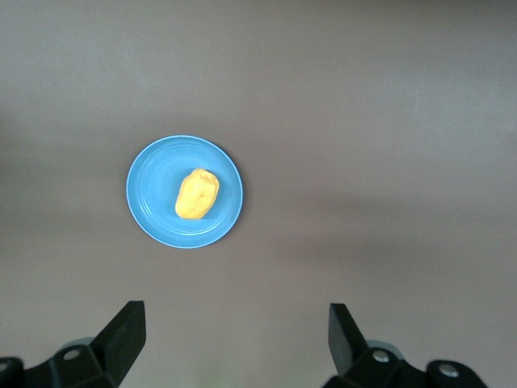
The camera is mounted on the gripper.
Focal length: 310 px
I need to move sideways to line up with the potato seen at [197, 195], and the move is 9 centimetres to the left.
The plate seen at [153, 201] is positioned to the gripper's left.
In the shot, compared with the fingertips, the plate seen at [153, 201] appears higher.
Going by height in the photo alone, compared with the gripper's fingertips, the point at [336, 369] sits lower.
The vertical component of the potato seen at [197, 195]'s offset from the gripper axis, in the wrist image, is 2 centimetres up.
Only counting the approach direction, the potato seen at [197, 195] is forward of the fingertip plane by 34 centimetres.
